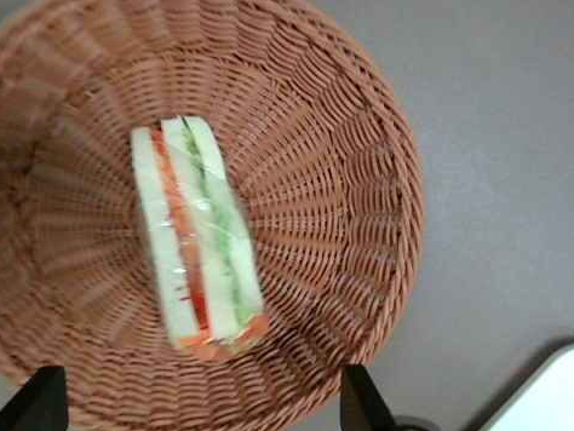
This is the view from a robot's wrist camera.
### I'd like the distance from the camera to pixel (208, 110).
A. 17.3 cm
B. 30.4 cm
B

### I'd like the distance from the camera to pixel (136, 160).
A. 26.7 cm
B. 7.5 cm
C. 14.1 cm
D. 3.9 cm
A

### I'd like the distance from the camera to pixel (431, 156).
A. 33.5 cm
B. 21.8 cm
A

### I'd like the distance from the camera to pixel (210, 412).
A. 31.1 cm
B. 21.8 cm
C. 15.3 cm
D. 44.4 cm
A

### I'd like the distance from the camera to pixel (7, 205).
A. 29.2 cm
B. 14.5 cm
A

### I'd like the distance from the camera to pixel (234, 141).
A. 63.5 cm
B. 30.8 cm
B

